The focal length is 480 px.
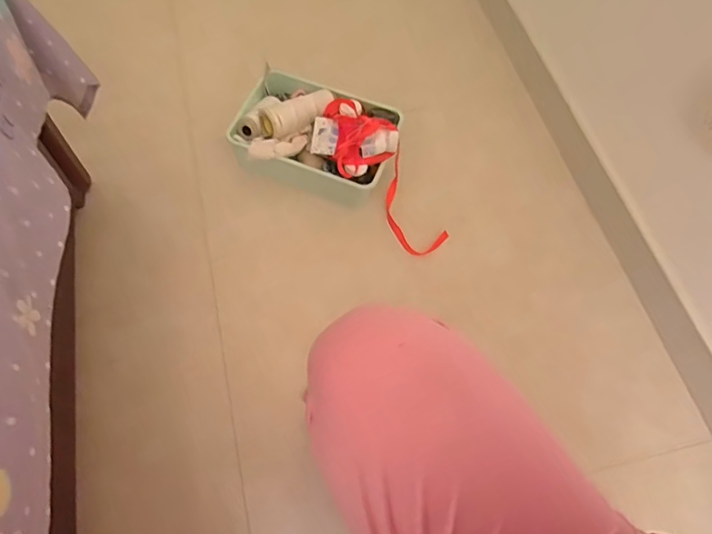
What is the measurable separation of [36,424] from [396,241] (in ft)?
2.20

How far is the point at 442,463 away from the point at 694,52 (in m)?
0.74

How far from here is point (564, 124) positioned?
1.09m

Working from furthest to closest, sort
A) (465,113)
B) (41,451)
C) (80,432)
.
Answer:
(465,113), (80,432), (41,451)

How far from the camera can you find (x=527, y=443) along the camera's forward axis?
0.38m

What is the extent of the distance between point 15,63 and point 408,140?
30.15 inches

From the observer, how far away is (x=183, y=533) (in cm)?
75.2

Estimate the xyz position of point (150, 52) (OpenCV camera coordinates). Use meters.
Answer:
(-0.499, -0.520, 1.125)

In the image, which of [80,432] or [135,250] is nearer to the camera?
[80,432]

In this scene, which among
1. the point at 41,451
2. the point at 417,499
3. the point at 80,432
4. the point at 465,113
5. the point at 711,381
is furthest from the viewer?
the point at 465,113

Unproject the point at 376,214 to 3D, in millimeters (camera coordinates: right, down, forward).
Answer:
(36, -104, 953)

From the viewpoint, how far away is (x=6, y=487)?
1.250 feet

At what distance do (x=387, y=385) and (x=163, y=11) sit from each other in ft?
4.24

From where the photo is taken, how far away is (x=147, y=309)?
33.73 inches

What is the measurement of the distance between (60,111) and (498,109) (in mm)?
969

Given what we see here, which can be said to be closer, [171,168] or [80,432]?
[80,432]

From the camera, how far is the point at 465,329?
888 mm

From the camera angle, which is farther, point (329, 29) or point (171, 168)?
point (329, 29)

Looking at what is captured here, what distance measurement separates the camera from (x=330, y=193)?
967mm

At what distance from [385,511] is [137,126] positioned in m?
0.97

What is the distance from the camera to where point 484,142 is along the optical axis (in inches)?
43.89

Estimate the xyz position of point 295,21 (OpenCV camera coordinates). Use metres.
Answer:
(-0.154, -0.610, 1.186)

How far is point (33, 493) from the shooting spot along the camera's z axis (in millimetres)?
415
